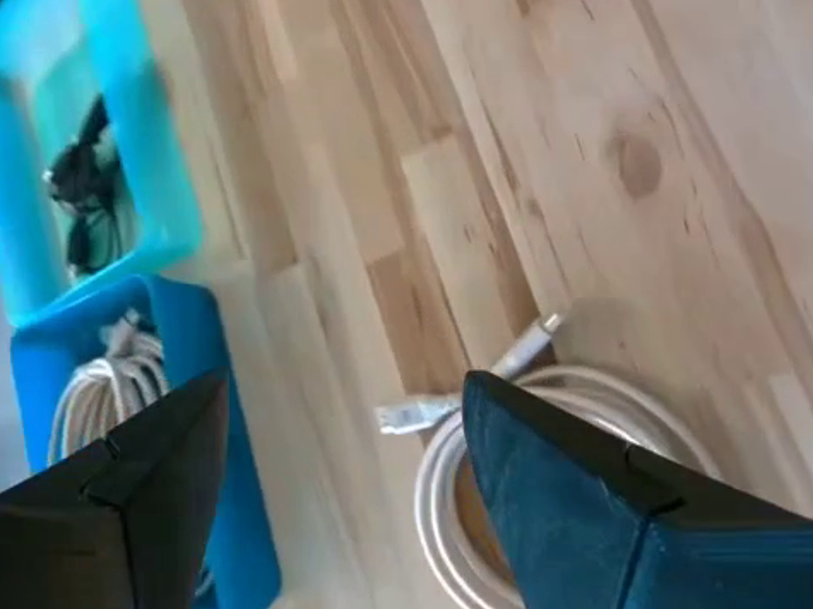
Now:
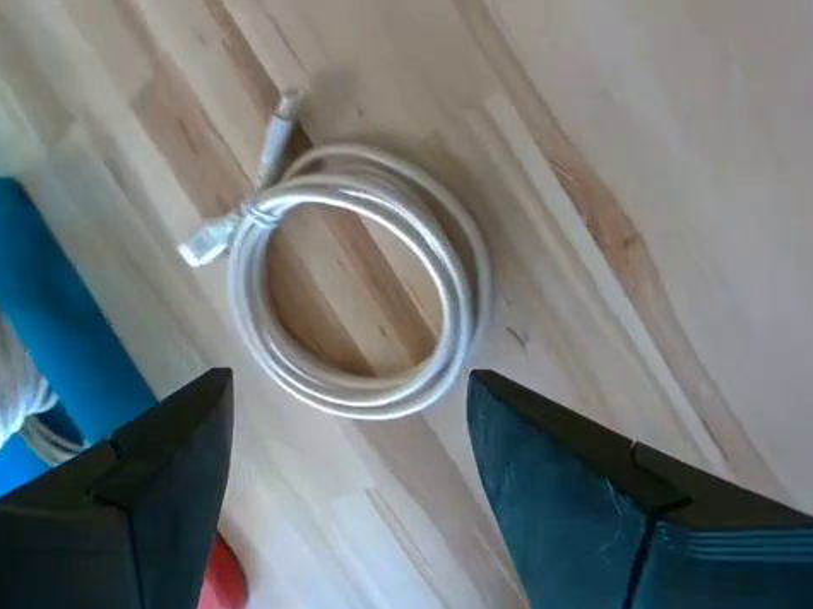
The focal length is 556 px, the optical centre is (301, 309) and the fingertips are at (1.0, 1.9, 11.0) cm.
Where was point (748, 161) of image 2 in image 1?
out of view
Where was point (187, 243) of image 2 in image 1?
[387, 409]
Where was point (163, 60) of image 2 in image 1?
[418, 240]
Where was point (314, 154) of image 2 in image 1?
[558, 371]
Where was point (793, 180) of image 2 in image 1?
out of view
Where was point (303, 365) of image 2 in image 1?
[480, 576]
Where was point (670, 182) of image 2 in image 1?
out of view
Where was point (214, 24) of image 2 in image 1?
[487, 227]
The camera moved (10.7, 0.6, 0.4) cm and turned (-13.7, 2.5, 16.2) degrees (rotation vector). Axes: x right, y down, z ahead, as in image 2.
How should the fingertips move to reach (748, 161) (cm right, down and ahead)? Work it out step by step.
Same point in image 1: out of view, so can't triangulate
Depth by eye ≈ 20.1 cm
Right of the camera ≈ 16.4 cm
Down from the camera ≈ -5.4 cm
Offset = (right, down, depth) - fingertips = (16.4, -5.4, 20.1) - (1.0, 1.9, 11.0) = (15.4, -7.3, 9.1) cm
Is that point where the fingertips would close? no
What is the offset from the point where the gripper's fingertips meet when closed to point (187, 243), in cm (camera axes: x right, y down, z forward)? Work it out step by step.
Same point in image 1: (387, 409)
Lens distortion: small
Corrected for the turn = (387, 409) rotated by (13.7, -2.5, -16.2) degrees = (367, 252)
Parallax in x = 367 - 187 = 180 px
Pixels from centre = 367 - 301 = 66 px
Depth = (focal length · move right - pixels from centre · move ahead) / parallax = (556 · 10.7 - 66 · 0.4) / 180 = (5949.2 - 26.4) / 180 = 5922.8 / 180 = 32.9 cm
Right of the camera = (x - centre x) · depth / focal length = (187 - 301) · 32.9 / 556 = -6.7 cm
Down from the camera = (y - centre y) · depth / focal length = (243 - 309) · 32.9 / 556 = -3.9 cm
Offset = (right, down, depth) - fingertips = (-6.7, -3.9, 32.9) - (1.0, 1.9, 11.0) = (-7.7, -5.8, 21.9) cm
Is that point where the fingertips would close? no
